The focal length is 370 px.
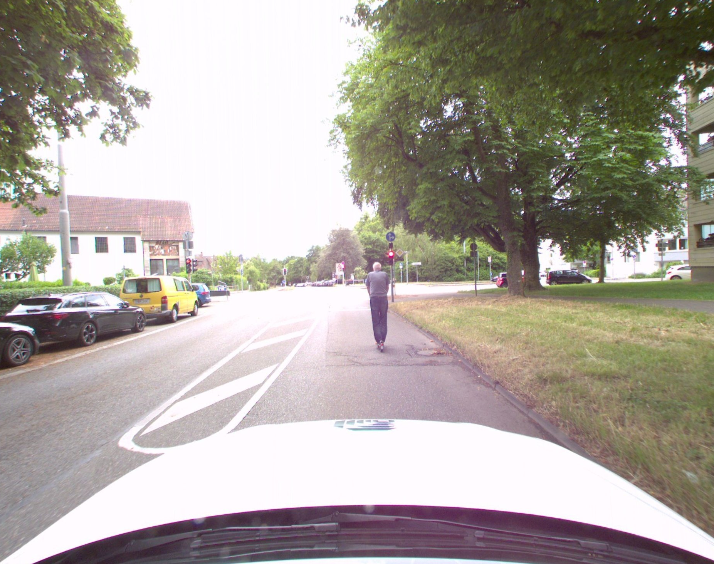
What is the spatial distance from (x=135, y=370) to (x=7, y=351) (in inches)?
117

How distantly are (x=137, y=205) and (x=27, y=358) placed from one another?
5651 cm

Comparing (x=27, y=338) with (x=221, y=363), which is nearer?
(x=221, y=363)

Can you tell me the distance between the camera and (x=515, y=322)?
867 cm

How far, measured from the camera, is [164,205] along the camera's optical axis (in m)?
58.1

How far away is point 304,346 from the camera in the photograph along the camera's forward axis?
867cm

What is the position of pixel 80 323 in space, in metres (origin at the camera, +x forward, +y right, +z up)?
(9.85, -7.24, -1.08)

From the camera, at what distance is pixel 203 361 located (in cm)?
737

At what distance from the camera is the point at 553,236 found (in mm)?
26255

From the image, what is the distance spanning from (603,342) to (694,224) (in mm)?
22354

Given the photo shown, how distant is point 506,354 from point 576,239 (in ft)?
71.0

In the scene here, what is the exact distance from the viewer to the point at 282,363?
6.97m

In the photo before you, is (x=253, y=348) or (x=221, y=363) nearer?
(x=221, y=363)

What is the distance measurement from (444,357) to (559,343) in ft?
6.55

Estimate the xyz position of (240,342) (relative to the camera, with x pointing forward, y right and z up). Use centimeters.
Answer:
(961, -299, -153)

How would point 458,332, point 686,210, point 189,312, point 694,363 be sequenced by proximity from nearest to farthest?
point 694,363
point 458,332
point 189,312
point 686,210

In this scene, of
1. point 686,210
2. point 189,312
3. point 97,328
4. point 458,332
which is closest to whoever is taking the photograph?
point 458,332

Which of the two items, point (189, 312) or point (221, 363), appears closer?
point (221, 363)

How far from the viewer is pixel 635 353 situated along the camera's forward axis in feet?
17.3

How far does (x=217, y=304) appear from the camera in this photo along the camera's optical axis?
87.4 ft

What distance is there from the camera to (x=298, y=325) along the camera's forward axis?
12.7 meters

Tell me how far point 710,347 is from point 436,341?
475 centimetres

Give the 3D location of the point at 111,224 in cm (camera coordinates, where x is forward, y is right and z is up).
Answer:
(5132, -3367, 784)
